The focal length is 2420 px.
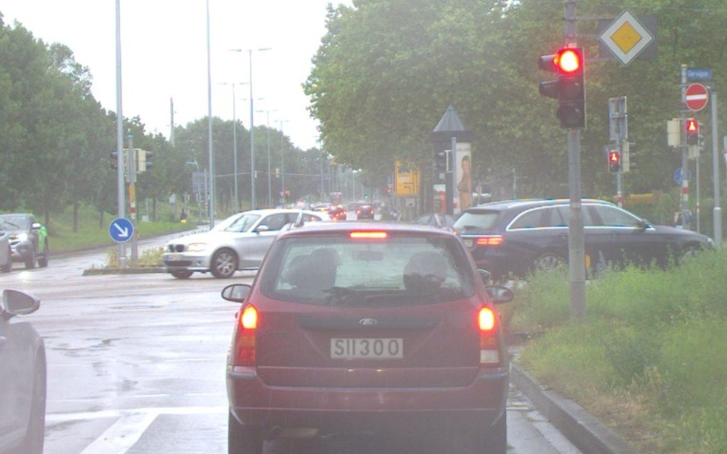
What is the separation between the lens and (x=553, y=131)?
14634mm

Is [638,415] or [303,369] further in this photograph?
[638,415]

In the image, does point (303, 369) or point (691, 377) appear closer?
point (303, 369)

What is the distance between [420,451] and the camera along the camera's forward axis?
1451cm

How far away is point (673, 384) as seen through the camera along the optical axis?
16.8 meters

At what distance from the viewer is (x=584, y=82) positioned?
14598 millimetres

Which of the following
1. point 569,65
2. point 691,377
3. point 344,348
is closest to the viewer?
point 344,348

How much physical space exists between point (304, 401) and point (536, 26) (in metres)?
2.74

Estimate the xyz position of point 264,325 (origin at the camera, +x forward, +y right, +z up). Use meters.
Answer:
(13.71, -0.56, -0.55)

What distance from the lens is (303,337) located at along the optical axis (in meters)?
13.8

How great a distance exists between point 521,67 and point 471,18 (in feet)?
1.38

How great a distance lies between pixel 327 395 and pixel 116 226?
45.3 m

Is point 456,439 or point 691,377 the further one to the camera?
point 691,377

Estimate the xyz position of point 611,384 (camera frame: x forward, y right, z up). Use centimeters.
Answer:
(1795, 184, -116)

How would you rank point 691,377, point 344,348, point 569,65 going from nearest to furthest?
point 344,348 → point 569,65 → point 691,377

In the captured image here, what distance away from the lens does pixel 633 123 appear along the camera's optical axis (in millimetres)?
14640

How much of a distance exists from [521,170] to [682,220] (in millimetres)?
1016

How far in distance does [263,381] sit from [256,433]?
1.16 ft

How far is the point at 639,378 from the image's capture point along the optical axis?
17.4m

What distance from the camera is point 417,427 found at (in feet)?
45.7

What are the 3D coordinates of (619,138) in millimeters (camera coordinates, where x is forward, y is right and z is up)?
(14695, 1554, 536)

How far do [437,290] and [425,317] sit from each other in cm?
82

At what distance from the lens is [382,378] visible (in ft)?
45.1
